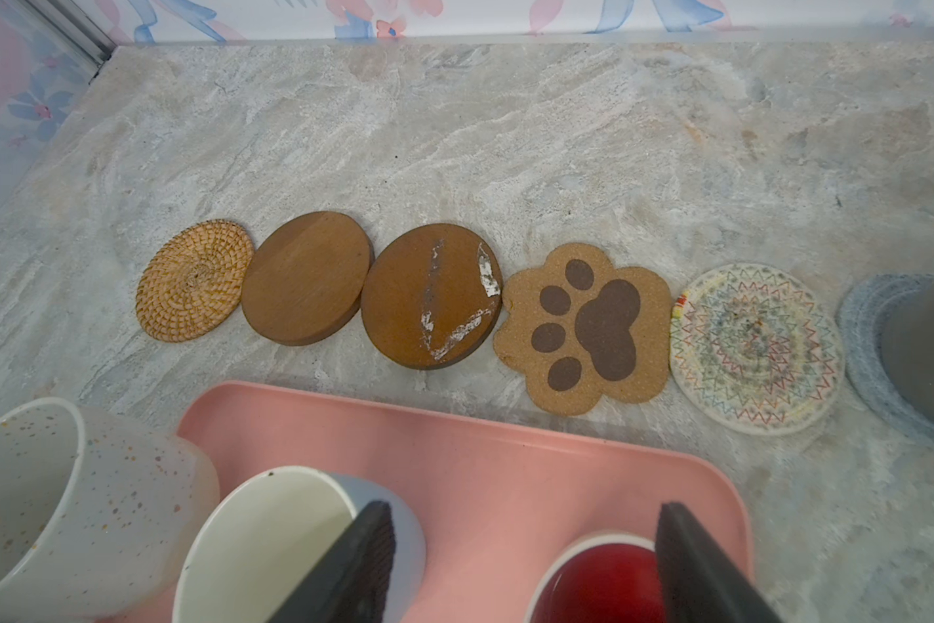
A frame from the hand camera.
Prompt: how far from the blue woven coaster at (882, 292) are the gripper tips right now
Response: From the fingertips, the distance to the blue woven coaster at (882, 292) comes to 12.3 inches.

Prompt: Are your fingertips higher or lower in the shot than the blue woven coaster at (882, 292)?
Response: In the shot, the fingertips appear lower than the blue woven coaster at (882, 292).

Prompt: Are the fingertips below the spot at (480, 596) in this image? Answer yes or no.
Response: No.

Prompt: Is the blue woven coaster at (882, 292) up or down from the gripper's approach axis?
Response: In the gripper's own frame, the vertical direction toward the blue woven coaster at (882, 292) is down.

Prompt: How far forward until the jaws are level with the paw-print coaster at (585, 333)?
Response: The gripper's remaining advance to be level with the paw-print coaster at (585, 333) is 8.0 inches.

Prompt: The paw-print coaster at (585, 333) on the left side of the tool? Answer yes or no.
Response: No

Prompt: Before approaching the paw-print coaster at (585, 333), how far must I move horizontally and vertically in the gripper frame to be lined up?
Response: The sideways and vertical offset from the gripper's axis to the paw-print coaster at (585, 333) is 1.5 inches to the right and 3.4 inches down.

